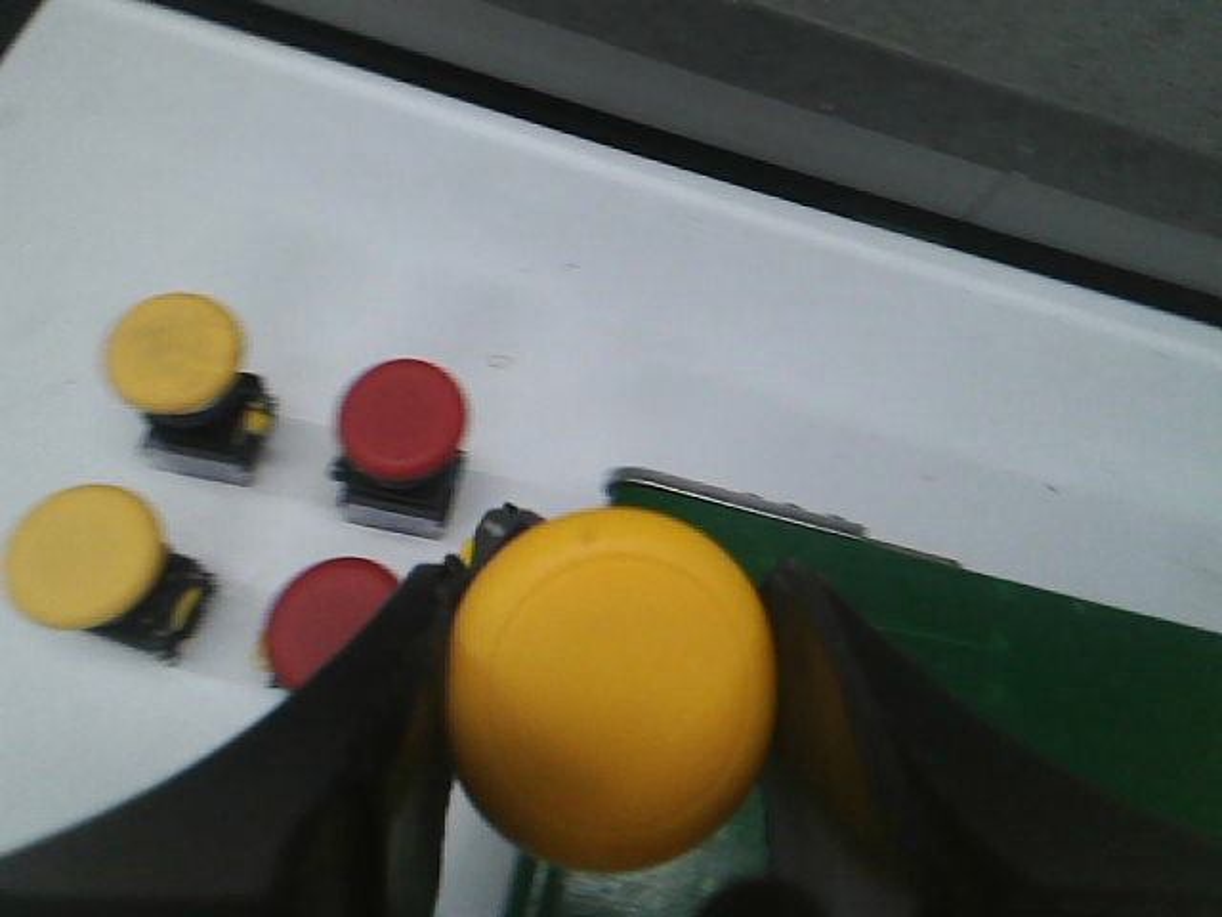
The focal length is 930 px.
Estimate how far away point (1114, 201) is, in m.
0.380
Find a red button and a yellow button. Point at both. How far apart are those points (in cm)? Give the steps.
Red button: at (405, 409), depth: about 27.4 cm
Yellow button: at (613, 667), depth: about 10.6 cm
Offset across the image: about 6.8 cm
Depth offset = 27.4 - 10.6 = 16.8 cm
Total distance = sqrt(offset across the image^2 + depth offset^2) = sqrt(6.8^2 + 16.8^2) = 18.1 cm
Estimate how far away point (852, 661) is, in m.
0.095
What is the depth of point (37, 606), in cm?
23.7
